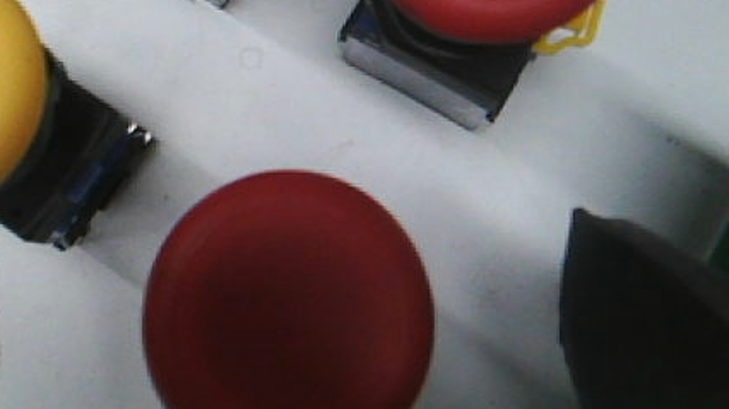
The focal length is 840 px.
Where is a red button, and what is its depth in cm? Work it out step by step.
Position in the image: (290, 305)
Edges: (144, 323), (432, 323)
Span in pixels = 432 - 144 = 288 px
True span: about 3.8 cm
Distance = focal length * true span / span in pixels = 840 * 3.8 / 288 = 11.1 cm
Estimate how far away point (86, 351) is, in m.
0.183
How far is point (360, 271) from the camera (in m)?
0.109
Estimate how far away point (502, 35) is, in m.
0.118
